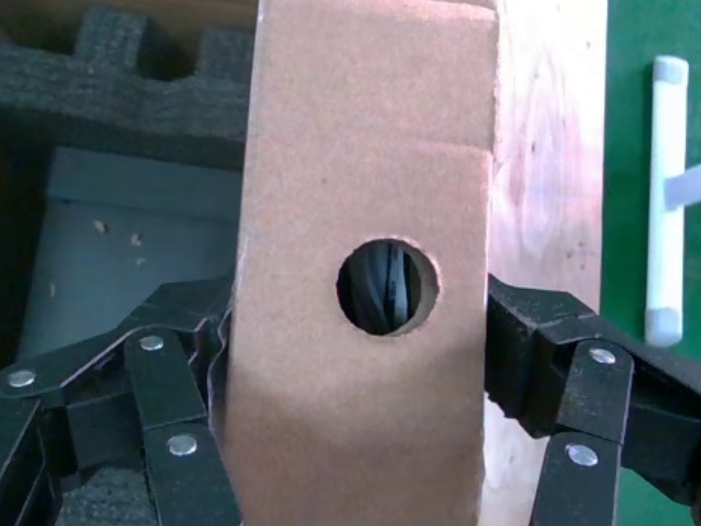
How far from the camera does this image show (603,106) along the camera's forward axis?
122.3cm

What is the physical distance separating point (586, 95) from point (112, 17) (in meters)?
0.994

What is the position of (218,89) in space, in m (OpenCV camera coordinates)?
(-0.088, -0.115, 0.429)

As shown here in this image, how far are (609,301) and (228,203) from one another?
3.070 ft

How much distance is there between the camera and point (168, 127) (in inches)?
16.86

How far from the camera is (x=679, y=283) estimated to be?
48.35 inches

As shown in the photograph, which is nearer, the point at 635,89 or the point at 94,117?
the point at 94,117

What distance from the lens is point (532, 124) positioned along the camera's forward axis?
1.193 m

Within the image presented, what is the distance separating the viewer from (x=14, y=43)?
1.563 ft

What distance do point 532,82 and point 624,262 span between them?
373 mm

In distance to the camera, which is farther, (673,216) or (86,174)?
(673,216)

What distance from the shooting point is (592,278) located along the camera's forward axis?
1.200m

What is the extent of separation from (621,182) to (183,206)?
99.1 cm

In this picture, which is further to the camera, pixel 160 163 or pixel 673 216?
pixel 673 216

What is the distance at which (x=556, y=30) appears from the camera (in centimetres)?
121.2

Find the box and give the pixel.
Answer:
(372, 219)

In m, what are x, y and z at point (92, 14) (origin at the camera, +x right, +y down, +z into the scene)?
(-0.173, -0.167, 0.426)

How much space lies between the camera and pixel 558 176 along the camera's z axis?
1.197 m
